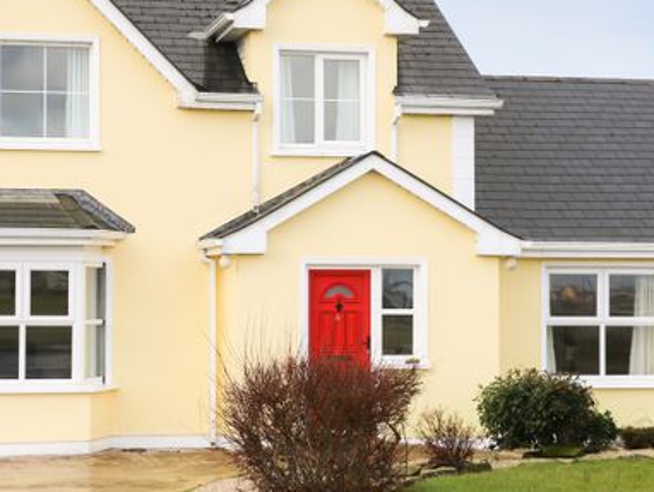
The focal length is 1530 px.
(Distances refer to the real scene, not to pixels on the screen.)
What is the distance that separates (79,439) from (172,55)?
242 inches

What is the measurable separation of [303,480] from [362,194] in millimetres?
7995

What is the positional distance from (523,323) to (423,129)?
134 inches

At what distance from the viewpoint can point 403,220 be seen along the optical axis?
22.2 m

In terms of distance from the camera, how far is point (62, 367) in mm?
21525

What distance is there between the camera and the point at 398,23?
926 inches

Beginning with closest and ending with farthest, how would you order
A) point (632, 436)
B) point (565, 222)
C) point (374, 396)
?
point (374, 396) → point (632, 436) → point (565, 222)

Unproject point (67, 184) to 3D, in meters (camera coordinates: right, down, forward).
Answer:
(-3.83, -0.91, 22.52)

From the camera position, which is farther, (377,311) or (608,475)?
(377,311)

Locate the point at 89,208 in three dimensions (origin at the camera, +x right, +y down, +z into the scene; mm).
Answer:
(-3469, -551, 22312)

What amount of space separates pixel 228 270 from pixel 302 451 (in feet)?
25.2

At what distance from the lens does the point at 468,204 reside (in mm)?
23992

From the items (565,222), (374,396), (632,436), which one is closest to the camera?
(374,396)

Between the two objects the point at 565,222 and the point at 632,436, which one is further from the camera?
the point at 565,222

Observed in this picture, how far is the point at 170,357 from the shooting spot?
22.7 m

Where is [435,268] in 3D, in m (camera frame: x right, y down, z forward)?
(1.58, 0.32, 22.34)

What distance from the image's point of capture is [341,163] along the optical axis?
22519mm

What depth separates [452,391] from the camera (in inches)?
880

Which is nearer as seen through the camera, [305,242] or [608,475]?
[608,475]

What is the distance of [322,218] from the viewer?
72.1 ft

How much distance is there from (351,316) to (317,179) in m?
2.06

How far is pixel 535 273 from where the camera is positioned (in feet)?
79.4

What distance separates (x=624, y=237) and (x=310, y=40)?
5.83 m
